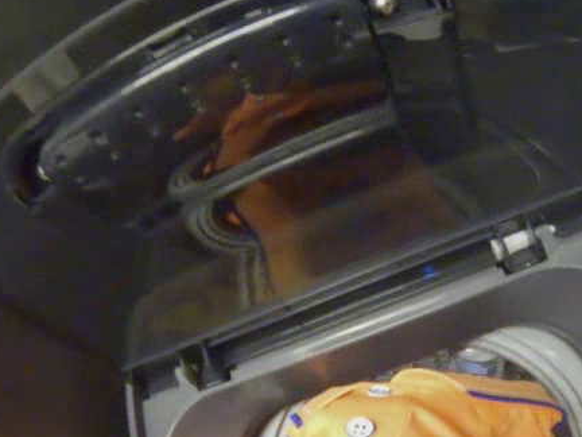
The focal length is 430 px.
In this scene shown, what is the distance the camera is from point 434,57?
15.5cm

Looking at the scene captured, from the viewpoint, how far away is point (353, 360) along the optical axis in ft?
0.809

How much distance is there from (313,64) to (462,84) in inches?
2.52

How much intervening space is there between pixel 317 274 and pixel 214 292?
2.29 inches

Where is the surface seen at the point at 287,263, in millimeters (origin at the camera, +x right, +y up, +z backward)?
(-2, -27, -228)

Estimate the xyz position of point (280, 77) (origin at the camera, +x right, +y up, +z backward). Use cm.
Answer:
(-0.5, 6.0, -15.3)

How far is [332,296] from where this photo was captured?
0.243 m

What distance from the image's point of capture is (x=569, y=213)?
0.217 m

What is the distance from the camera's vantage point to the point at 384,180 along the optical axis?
19.7cm

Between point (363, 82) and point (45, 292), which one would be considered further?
point (45, 292)

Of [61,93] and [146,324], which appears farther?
[146,324]

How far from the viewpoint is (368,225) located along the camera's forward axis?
216 millimetres

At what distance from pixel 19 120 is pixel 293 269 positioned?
162 millimetres

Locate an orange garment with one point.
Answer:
(449,432)

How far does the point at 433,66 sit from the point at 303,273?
138mm

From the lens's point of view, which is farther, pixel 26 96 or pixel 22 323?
pixel 22 323

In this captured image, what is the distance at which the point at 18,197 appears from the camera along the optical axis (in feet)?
0.569

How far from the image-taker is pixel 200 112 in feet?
0.519
